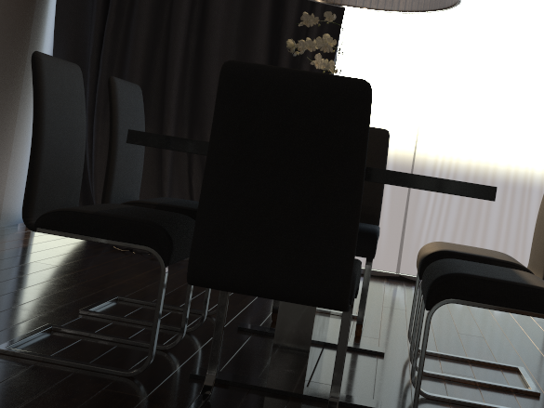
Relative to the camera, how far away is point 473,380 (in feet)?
10.3

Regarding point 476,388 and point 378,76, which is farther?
point 378,76

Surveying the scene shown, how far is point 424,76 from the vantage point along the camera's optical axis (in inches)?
222

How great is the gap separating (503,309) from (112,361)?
1266 millimetres

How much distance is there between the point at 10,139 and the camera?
17.6 ft

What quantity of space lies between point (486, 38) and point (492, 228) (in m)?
1.33

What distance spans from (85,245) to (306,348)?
9.45ft

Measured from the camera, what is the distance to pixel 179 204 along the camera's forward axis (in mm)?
3338

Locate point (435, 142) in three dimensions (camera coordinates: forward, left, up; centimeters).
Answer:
(565, -115, 43)

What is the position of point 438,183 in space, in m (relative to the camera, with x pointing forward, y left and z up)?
(2.21, -0.45, 0.06)

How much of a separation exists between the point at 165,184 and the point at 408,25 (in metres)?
2.02

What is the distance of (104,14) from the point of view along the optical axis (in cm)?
559

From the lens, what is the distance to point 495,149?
5.68 metres

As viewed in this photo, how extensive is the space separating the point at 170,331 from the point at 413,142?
2913mm

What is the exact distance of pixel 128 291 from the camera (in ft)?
13.0

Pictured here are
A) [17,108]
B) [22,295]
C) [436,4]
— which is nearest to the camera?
[436,4]

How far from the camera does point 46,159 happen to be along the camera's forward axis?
8.80ft

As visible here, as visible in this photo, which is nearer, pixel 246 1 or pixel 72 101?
pixel 72 101

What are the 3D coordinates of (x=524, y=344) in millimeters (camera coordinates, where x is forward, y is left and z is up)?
(4106, -1271, -704)

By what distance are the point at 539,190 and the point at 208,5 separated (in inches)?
103

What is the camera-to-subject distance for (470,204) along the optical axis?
570 cm

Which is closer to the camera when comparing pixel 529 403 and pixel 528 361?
pixel 529 403

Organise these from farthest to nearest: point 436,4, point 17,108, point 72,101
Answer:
point 17,108
point 436,4
point 72,101
